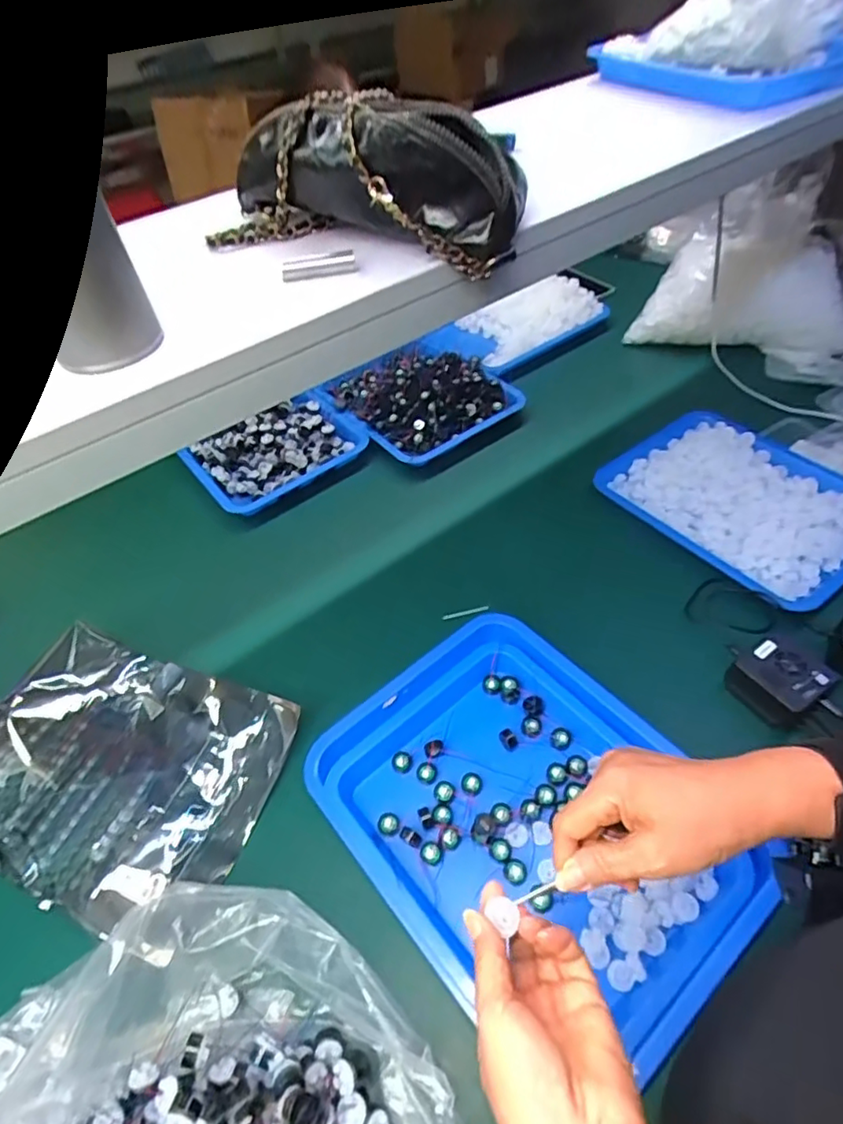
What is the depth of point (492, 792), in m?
0.521
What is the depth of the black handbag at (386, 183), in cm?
43.0
